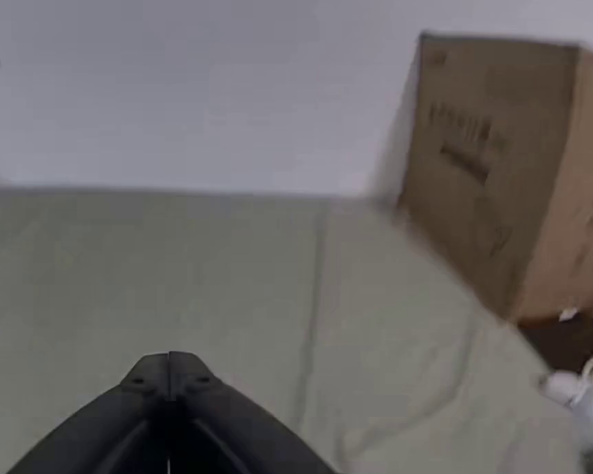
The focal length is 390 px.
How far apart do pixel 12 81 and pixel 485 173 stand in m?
1.262

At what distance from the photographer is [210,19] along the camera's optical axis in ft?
2.970

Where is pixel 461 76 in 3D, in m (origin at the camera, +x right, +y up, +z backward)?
(0.420, 0.358, -0.859)

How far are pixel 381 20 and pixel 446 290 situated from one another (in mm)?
717

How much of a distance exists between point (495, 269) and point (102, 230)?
86.0 cm

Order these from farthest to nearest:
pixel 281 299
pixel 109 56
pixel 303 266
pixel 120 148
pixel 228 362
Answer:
pixel 120 148 → pixel 109 56 → pixel 303 266 → pixel 281 299 → pixel 228 362

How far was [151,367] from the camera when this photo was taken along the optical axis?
9.3 cm

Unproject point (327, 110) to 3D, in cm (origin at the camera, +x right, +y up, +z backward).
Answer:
(9.8, 34.8, -107.4)

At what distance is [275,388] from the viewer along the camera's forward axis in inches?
20.10

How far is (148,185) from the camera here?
1081 millimetres

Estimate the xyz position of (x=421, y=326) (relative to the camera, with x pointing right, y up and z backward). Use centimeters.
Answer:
(22.5, -15.5, -67.3)

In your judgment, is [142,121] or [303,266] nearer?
[303,266]

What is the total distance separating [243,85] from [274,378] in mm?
775

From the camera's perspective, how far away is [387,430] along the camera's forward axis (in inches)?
18.53

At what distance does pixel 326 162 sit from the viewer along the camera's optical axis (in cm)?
114.3

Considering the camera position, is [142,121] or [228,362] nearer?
[228,362]

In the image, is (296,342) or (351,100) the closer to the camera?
(296,342)

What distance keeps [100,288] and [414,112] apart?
972mm

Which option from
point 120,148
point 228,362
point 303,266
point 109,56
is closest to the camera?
point 228,362

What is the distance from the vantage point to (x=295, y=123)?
1.075 m

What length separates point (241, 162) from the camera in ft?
3.607

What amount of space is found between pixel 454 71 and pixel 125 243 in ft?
2.894

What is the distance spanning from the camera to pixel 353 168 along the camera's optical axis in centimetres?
116.7
